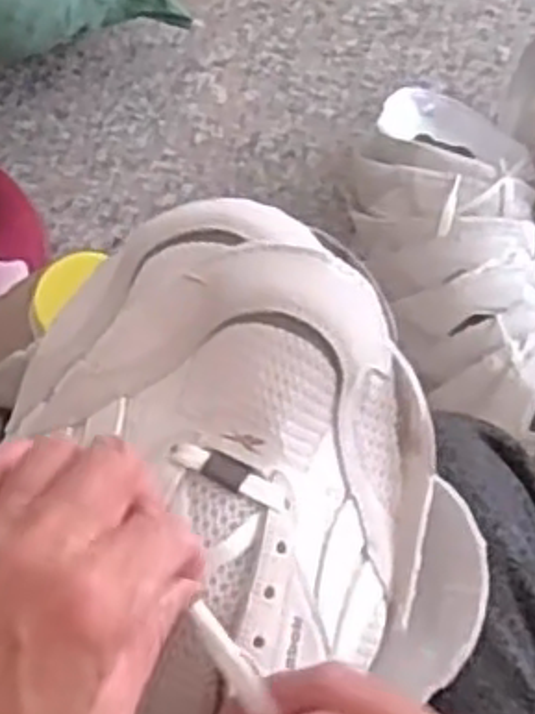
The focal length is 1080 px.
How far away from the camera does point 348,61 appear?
3.614 feet

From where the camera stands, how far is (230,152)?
3.495 feet

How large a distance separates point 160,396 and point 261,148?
0.697 meters

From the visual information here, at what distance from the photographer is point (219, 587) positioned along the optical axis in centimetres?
38.4

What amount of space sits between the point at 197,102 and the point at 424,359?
1.269 feet

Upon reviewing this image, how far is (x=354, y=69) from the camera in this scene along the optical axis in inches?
43.28

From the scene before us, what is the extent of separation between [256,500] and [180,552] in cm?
6.2

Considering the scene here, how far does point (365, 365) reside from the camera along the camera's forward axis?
16.10 inches

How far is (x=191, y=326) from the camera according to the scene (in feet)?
1.342

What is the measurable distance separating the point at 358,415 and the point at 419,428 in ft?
0.086

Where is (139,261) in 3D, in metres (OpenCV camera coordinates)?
(-0.052, -0.039, 0.436)

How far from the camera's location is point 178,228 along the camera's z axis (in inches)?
16.89

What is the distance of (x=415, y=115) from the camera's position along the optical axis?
3.293 ft

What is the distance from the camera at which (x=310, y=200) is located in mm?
1048

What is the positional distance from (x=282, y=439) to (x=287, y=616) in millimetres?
61

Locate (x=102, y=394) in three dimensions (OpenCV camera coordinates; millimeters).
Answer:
(-63, 14, 414)

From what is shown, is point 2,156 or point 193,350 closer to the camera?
point 193,350

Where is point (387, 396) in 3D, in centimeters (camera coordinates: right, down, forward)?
(4.6, 1.5, 42.4)

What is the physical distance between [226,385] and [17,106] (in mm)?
769
